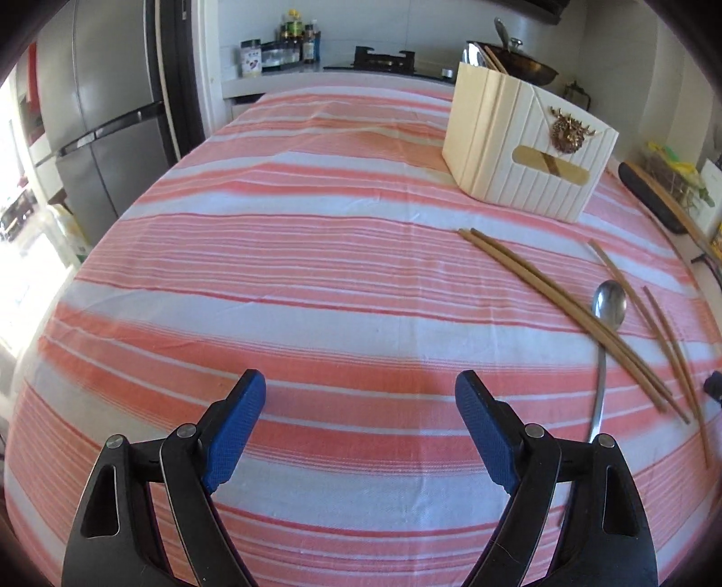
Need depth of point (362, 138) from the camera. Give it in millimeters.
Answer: 298 mm
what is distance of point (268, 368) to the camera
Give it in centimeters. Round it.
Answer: 12 cm
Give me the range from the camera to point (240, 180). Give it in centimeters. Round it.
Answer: 23 cm
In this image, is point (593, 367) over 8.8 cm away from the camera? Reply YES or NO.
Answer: YES
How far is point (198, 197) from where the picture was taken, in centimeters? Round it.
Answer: 21 cm
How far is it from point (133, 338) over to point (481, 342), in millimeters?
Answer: 199 mm
